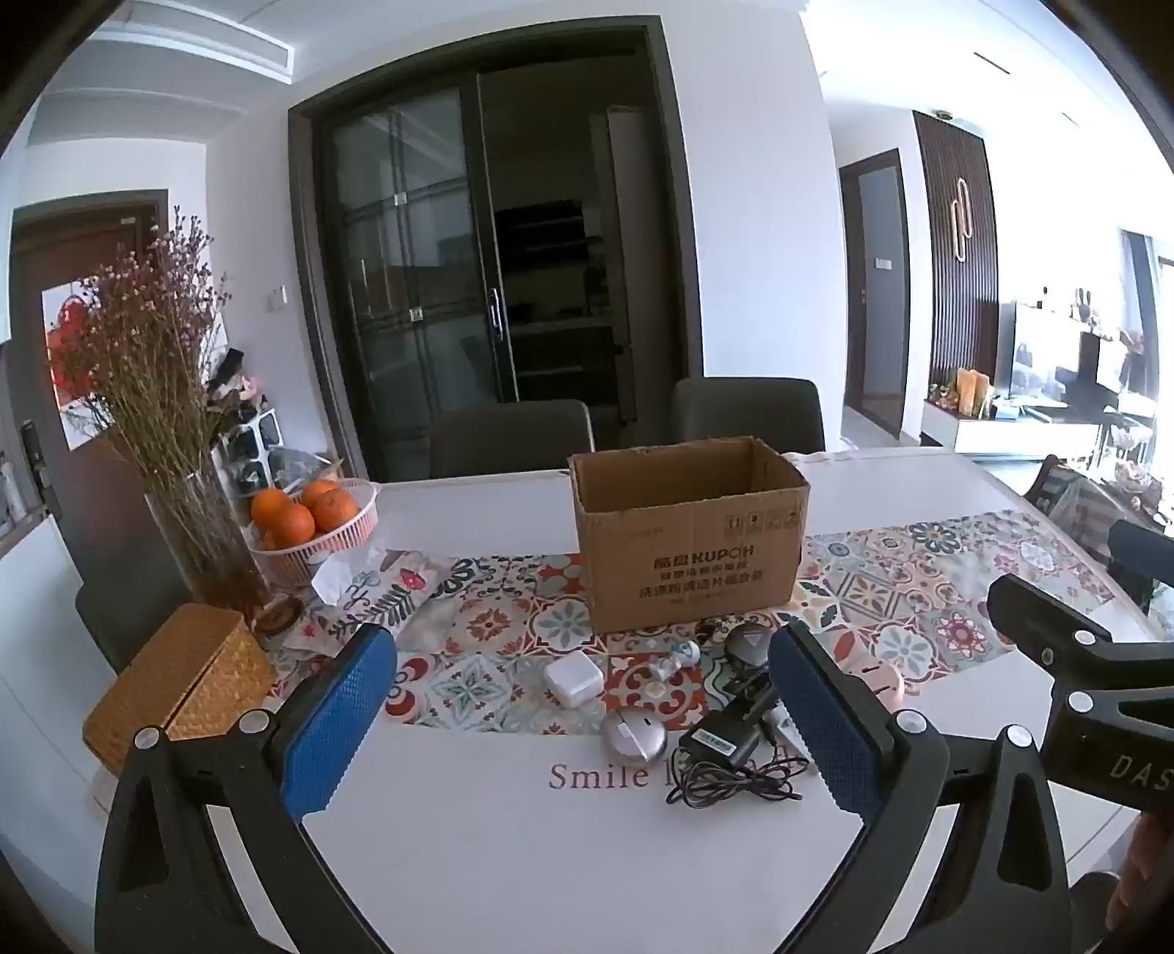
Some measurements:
The true width of the white charger cube is 5.0 cm.
Relative to the camera, the open cardboard box sits at a depth of 42.2 cm.
Looking at the white charger cube and the silver round case, what sits nearer the lens is the silver round case.
